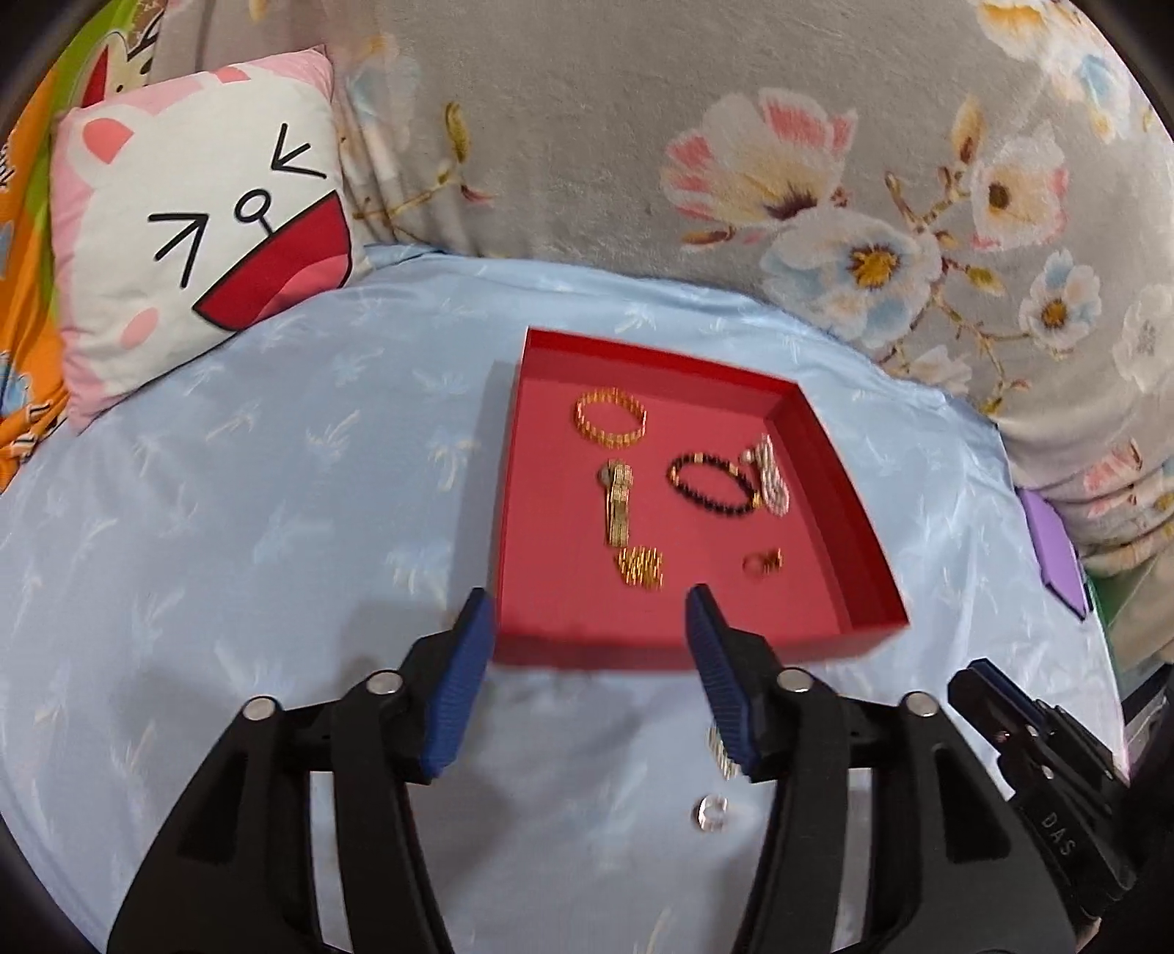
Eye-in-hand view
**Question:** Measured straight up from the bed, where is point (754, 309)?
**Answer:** 2.0 in.

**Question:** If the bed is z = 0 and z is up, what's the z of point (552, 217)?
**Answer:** 3.4 in.

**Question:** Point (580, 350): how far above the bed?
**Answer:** 1.4 in.

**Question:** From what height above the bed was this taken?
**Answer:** 8.6 in.

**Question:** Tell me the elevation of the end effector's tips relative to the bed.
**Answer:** 4.0 in.

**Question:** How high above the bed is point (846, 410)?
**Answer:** 1.1 in.

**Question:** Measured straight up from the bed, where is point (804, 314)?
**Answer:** 2.5 in.

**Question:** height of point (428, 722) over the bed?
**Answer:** 5.3 in.

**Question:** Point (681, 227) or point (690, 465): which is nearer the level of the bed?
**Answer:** Point (690, 465).

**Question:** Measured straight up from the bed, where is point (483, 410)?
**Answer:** 0.0 in.

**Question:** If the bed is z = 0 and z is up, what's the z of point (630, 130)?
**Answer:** 8.1 in.

